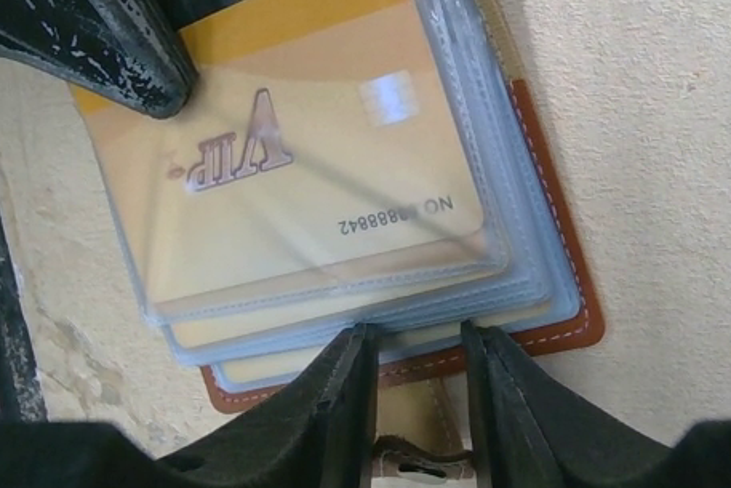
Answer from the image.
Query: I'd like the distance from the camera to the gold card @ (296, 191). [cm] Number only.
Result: 13.8
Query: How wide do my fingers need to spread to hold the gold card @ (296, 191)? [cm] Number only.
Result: 5.9
